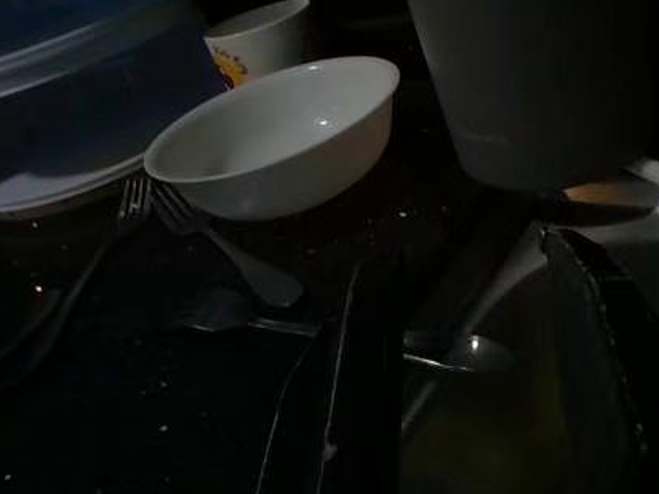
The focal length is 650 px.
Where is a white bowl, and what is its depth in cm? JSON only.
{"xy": [336, 103], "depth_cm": 42.1}
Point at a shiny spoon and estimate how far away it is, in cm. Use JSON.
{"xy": [226, 310], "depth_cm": 29.7}
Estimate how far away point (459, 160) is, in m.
0.36
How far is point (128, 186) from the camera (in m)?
0.46
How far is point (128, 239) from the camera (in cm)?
39.5
